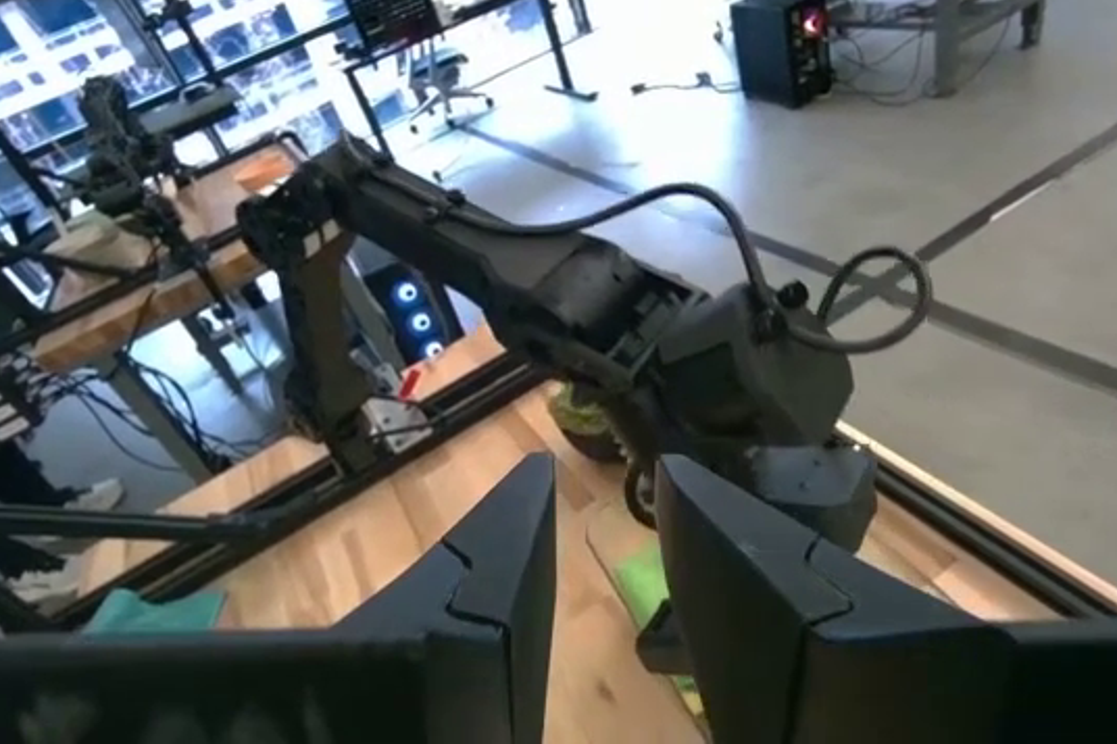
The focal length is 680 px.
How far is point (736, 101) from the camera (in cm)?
373.6
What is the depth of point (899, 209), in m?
2.45
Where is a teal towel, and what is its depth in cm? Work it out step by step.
Position in the image: (128, 615)
Opposite edges: (96, 611), (219, 611)
Span in pixels = 219 − 96 = 123 px
Actual span ≈ 11.6 cm
Depth = focal length × actual span ÷ span in pixels = 680 × 11.6 ÷ 123 = 64.1 cm
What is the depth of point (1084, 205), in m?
2.14
